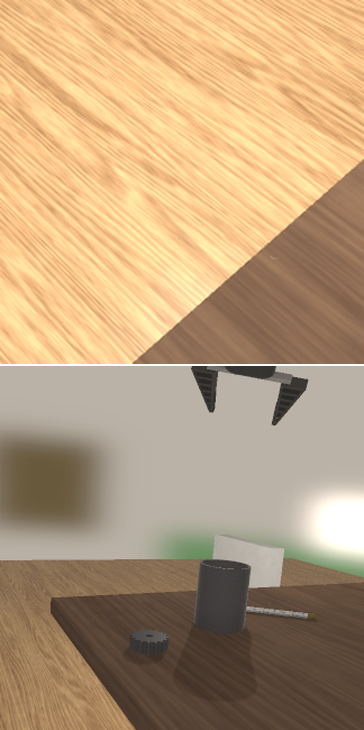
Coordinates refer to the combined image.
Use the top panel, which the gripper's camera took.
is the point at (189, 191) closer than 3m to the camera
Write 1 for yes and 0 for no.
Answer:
1
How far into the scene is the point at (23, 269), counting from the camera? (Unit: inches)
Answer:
57.4in
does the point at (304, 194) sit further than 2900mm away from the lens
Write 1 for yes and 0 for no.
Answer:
0
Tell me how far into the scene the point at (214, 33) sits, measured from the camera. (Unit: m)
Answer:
1.784m
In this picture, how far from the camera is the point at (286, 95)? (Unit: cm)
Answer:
164.3cm
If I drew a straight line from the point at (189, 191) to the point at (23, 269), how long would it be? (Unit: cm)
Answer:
36.8cm
